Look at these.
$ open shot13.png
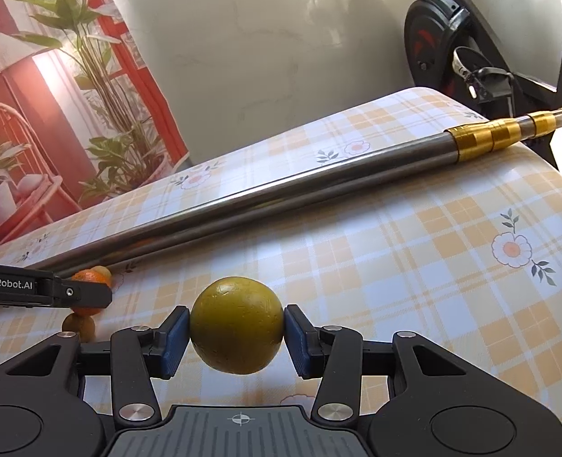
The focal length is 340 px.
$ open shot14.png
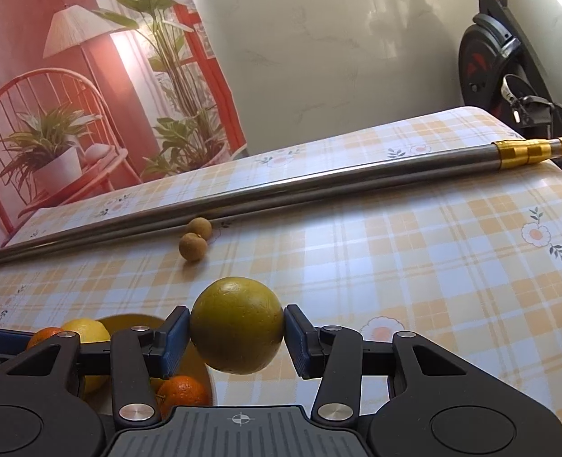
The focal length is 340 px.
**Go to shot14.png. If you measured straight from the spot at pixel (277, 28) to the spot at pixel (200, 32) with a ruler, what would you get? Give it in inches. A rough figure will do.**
12

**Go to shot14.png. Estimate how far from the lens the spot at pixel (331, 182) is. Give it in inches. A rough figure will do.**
13

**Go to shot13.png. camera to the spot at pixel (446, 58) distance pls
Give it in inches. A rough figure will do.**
32

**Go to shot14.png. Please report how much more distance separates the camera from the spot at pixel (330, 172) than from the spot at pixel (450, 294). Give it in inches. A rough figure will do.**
5

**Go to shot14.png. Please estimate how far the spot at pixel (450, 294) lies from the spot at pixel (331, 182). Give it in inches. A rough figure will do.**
6

